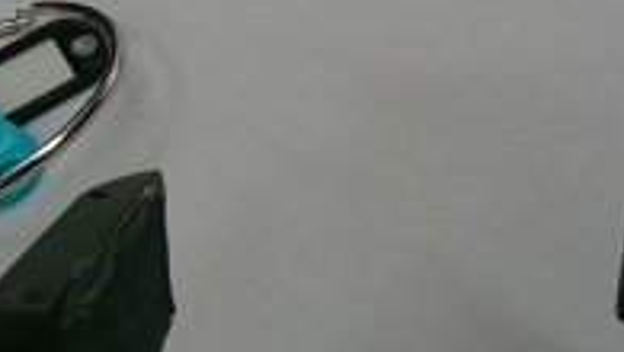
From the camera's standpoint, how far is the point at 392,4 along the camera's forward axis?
188 mm

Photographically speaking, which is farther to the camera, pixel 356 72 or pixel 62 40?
pixel 62 40

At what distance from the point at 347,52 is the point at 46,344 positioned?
130 millimetres

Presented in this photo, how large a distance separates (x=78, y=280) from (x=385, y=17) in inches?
5.31

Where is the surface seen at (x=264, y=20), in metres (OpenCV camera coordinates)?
(-0.013, -0.043, 0.194)

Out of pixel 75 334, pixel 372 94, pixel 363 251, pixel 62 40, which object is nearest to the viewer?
pixel 75 334

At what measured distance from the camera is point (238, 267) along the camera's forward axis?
150mm

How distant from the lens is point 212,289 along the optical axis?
0.149 meters

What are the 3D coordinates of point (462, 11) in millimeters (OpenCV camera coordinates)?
(40, -43, 182)

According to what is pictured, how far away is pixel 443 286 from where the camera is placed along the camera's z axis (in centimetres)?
13.9

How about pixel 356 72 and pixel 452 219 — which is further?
pixel 356 72

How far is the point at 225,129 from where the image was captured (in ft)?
0.569

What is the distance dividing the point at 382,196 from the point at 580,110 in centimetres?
5.0

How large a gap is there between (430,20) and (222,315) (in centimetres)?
9.3

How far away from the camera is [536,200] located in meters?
0.146

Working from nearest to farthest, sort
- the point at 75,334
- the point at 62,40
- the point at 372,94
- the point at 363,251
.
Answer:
the point at 75,334, the point at 363,251, the point at 372,94, the point at 62,40

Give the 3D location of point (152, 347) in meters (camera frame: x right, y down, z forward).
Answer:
(-0.020, 0.021, 0.087)

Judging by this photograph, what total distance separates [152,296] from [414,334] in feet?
0.210

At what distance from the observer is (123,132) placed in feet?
0.589

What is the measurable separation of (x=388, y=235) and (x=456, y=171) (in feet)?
0.071

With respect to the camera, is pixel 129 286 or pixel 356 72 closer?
pixel 129 286

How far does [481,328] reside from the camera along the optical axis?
0.133m

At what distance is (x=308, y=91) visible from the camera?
0.576 ft
